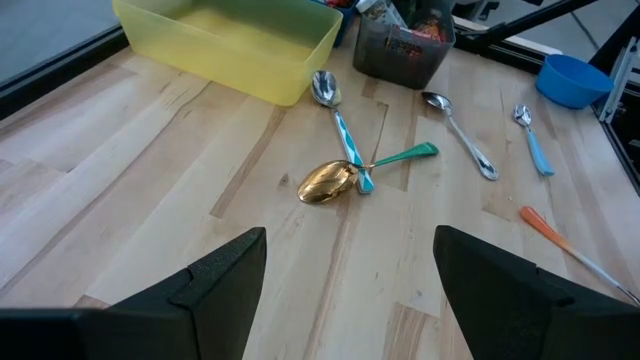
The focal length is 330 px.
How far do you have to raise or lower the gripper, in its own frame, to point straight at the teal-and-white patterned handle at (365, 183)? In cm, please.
down 6.0 cm

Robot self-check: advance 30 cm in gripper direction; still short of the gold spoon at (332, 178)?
no

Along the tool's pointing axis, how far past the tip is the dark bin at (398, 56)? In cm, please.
around 40.8 cm

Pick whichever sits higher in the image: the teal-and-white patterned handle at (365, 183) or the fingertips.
the teal-and-white patterned handle at (365, 183)

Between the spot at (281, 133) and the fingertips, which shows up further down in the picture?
the fingertips

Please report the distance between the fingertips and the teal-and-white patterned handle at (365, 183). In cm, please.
around 23.2 cm

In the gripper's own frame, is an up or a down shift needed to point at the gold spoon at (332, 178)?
down

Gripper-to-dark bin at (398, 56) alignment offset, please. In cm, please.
right 9.8 cm, up 6.8 cm

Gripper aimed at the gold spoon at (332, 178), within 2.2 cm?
no

